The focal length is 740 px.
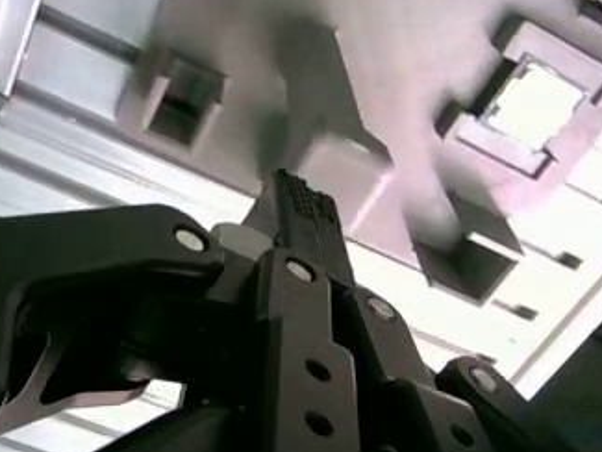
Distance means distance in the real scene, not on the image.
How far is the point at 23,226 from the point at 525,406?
0.083 m

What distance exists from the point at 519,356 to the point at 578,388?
124.9 cm

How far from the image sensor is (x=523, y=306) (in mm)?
438

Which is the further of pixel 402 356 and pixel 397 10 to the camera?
pixel 397 10

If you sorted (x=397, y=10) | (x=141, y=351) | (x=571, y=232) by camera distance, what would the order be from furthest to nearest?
(x=571, y=232)
(x=397, y=10)
(x=141, y=351)

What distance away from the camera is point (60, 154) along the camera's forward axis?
1.223 ft

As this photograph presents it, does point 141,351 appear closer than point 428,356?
Yes

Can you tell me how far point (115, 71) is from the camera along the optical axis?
0.354 meters

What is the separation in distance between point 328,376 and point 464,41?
28.5 cm

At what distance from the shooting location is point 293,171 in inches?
8.89

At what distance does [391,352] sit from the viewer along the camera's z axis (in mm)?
116

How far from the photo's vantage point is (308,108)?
269mm

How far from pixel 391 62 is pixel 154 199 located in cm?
14.0

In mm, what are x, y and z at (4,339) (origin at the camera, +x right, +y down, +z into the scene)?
(-33, 13, 78)

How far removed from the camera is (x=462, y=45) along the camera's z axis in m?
0.352

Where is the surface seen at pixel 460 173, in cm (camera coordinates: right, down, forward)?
(8.0, -2.6, 38.4)

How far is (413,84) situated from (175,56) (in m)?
0.114

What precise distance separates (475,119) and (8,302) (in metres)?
0.306

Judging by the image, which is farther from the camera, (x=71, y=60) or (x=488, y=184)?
(x=488, y=184)

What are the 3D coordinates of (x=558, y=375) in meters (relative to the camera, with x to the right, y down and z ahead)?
(0.537, 0.314, 1.566)

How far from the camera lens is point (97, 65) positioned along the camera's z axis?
35.2cm

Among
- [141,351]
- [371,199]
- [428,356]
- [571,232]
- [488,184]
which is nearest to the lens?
[141,351]

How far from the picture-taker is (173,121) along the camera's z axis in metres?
0.333
